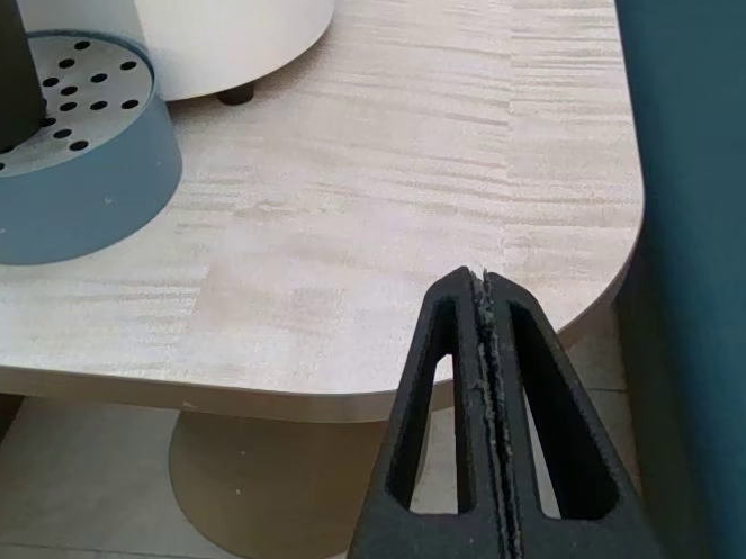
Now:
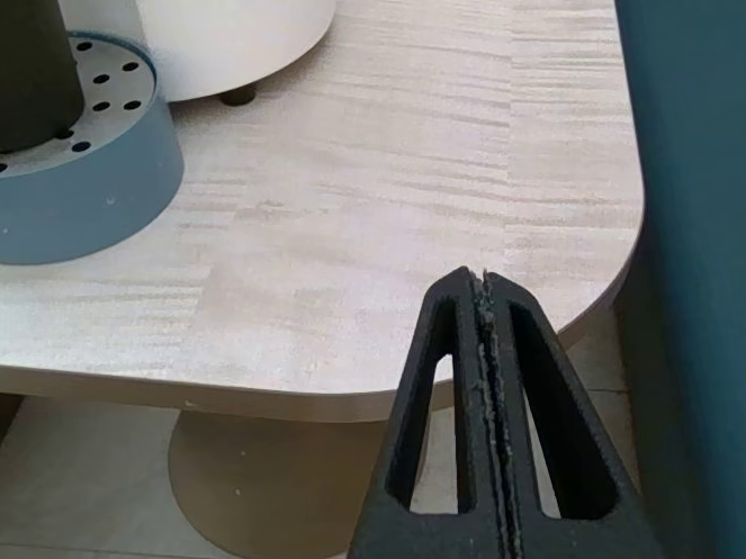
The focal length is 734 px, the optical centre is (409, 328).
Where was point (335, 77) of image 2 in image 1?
[335, 76]
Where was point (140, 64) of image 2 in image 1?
[137, 63]
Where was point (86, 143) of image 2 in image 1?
[83, 142]
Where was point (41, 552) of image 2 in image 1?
[41, 552]
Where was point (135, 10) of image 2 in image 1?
[133, 9]
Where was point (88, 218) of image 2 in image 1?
[85, 218]
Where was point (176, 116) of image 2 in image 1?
[174, 115]
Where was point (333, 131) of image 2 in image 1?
[332, 130]
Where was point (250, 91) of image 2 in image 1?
[248, 90]
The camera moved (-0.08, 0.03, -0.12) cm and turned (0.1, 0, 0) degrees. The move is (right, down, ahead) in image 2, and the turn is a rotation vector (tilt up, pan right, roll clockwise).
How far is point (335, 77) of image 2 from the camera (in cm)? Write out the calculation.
Same point in image 1: (335, 76)
Lens distortion: small
Corrected for the turn = (335, 76) rotated by (-0.1, 0, 0) degrees = (335, 77)
Parallax in x = 335 − 335 = 0 px, too small to triangulate
Estimated depth ≈ 44.0 cm
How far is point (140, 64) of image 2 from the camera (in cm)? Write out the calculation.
Same point in image 1: (137, 63)
Lens distortion: small
Corrected for the turn = (137, 63) rotated by (-0.1, 0, 0) degrees = (137, 64)
Parallax in x = 137 − 140 = -3 px, too small to triangulate
Estimated depth ≈ 35.7 cm
